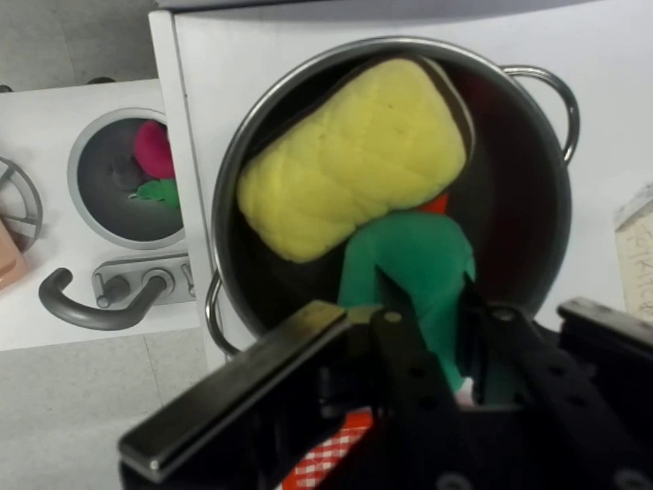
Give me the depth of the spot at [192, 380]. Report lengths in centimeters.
107.6
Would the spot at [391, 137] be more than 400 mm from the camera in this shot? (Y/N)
N.
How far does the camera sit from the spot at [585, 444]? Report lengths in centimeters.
7.6
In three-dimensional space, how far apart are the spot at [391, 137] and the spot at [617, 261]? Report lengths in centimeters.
15.1
